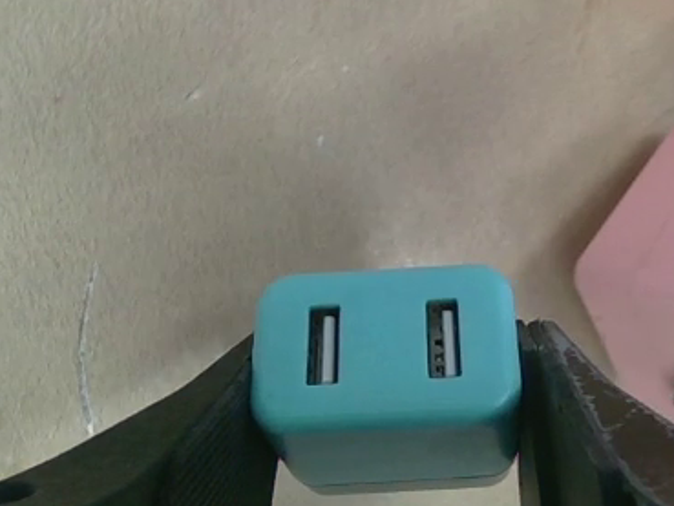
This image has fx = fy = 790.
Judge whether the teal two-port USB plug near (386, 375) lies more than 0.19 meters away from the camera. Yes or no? No
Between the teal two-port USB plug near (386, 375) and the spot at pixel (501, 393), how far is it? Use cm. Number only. 1.7
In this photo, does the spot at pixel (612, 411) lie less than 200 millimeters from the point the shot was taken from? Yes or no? Yes
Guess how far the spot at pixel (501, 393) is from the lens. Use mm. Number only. 112
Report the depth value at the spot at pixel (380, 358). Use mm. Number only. 117
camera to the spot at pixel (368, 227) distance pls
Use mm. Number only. 182
